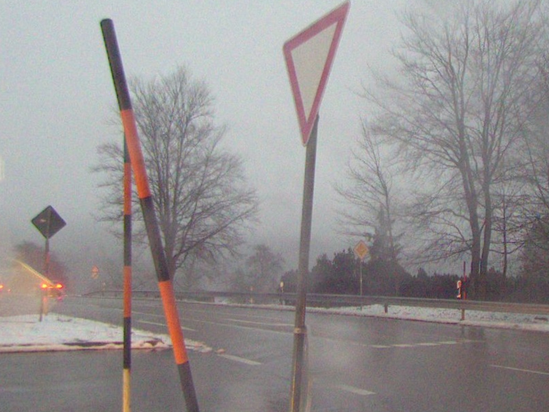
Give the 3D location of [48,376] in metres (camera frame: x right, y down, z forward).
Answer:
(-2.94, 2.13, 8.87)

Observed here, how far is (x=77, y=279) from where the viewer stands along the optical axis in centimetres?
6369

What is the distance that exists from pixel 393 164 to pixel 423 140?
2.24m

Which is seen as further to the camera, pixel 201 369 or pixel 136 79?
pixel 201 369

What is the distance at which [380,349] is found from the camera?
12.1 metres

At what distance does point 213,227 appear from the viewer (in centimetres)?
5124

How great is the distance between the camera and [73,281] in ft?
209

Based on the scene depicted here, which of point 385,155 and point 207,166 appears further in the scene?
point 207,166

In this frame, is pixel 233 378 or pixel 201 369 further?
pixel 201 369

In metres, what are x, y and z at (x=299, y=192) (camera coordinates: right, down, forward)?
(0.16, -0.07, 4.05)

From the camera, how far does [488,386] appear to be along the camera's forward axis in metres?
8.60

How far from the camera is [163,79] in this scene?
2.56m

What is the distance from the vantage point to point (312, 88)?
13.3 feet

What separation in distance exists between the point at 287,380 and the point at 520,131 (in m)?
21.0

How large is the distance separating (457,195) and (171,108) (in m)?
27.7

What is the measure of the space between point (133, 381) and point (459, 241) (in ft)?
84.7

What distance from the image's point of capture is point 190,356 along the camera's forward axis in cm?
1096

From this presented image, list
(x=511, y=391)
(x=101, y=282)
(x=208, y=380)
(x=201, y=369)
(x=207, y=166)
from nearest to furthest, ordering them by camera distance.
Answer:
(x=511, y=391) < (x=208, y=380) < (x=201, y=369) < (x=207, y=166) < (x=101, y=282)

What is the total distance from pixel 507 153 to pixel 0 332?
2171 centimetres

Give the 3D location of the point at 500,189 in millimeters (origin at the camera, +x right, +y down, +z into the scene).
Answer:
(10686, -768, 31379)

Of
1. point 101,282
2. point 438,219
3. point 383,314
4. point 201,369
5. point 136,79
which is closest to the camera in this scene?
point 136,79

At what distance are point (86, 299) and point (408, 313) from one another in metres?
46.1

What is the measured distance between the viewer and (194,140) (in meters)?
50.9
